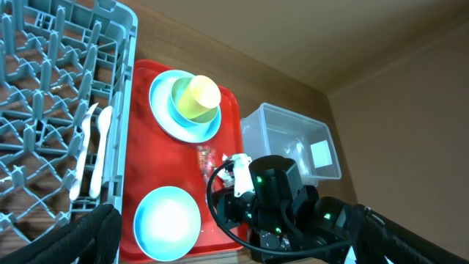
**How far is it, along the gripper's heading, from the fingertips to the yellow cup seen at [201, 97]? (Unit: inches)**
about 15.5 in

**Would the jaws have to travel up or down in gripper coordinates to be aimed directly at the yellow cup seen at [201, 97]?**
down

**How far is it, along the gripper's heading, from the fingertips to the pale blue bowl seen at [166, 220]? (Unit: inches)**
about 9.5 in

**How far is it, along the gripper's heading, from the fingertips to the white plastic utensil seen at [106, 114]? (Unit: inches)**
about 11.9 in

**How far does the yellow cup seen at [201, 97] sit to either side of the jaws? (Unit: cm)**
left 6.9 cm

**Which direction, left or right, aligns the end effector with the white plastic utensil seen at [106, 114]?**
left

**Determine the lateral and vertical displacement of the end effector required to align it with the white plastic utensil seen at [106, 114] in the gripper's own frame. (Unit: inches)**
left 8.6 in, down 3.0 in

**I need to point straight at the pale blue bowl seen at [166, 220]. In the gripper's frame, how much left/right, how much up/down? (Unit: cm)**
left 12.2 cm, down 25.6 cm

